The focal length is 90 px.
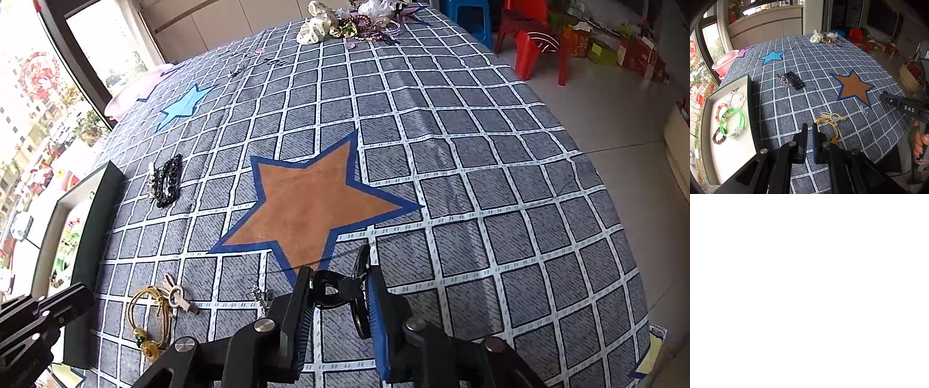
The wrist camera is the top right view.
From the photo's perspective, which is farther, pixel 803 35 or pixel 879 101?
pixel 803 35

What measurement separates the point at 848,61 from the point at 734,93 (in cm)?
42.8

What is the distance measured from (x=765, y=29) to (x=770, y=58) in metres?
1.131

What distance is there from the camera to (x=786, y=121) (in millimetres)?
182

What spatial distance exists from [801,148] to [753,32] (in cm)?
152.4

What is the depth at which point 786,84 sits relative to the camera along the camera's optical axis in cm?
23.3

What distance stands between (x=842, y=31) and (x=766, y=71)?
166.9 centimetres

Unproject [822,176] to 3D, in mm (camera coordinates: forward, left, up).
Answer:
(124, -21, -132)

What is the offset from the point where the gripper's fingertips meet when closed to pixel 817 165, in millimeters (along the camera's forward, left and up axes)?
(5, -13, -79)

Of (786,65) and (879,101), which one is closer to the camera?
(879,101)

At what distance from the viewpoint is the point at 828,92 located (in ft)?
0.748

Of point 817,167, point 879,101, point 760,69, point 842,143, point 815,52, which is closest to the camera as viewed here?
point 817,167

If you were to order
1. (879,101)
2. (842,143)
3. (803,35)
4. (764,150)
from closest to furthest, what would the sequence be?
1. (764,150)
2. (842,143)
3. (879,101)
4. (803,35)

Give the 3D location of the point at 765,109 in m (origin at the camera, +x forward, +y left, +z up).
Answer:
(0.195, 0.103, -0.017)

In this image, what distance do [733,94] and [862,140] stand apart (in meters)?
0.370

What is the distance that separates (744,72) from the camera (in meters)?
0.277

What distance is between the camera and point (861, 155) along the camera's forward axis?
0.054 meters

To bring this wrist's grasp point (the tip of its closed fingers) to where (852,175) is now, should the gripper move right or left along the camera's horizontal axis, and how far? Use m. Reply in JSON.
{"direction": "right", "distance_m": 0.030}

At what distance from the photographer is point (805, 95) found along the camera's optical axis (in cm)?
21.9

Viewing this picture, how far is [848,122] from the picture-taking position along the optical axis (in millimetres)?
184

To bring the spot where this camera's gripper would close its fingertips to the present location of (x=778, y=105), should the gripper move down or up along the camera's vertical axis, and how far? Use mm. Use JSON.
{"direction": "up", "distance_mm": 27}

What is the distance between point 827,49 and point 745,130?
1.443 ft

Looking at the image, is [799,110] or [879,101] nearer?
[799,110]

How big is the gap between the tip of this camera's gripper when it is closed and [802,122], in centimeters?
5.5

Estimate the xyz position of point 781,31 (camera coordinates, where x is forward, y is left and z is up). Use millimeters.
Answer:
(1015, 426, 1046)

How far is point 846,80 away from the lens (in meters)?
0.257

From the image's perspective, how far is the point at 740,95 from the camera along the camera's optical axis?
210 mm
